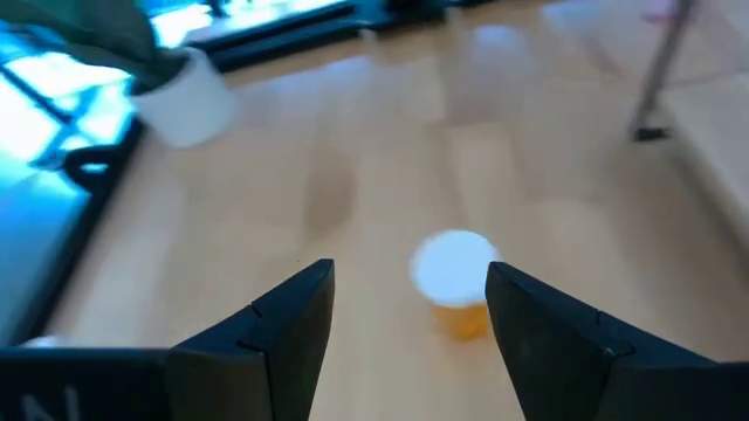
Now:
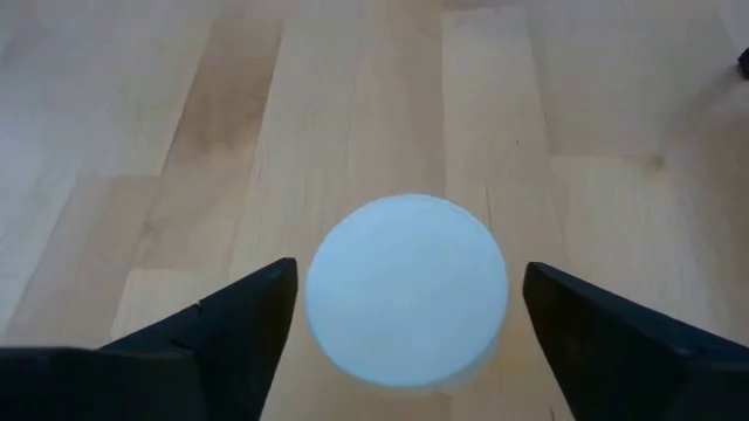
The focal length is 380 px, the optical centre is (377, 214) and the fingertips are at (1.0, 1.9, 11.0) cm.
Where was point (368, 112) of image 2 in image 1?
[415, 195]
